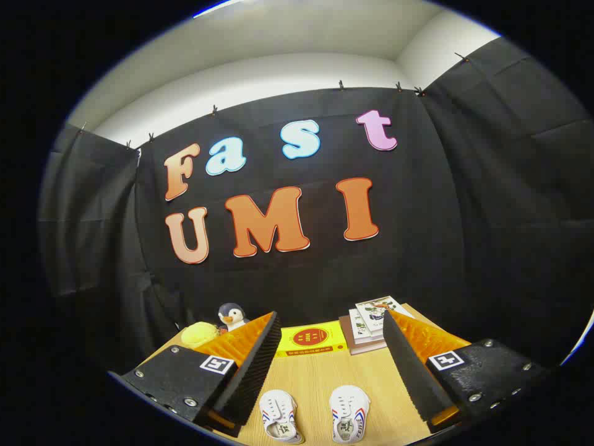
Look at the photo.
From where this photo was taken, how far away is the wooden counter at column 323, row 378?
40.4 centimetres

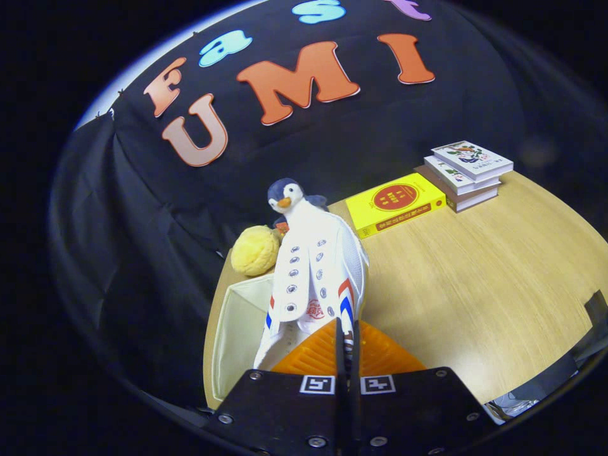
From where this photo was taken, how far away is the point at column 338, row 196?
82.3 centimetres

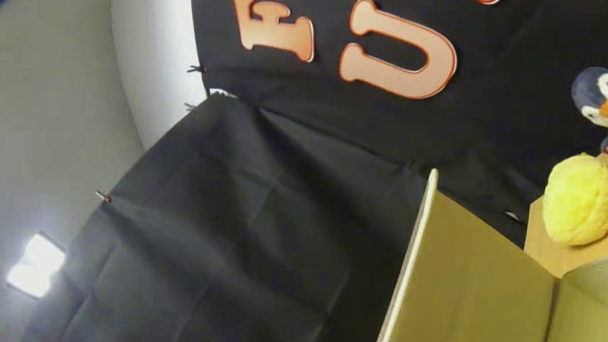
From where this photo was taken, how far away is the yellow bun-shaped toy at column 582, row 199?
36.2 centimetres

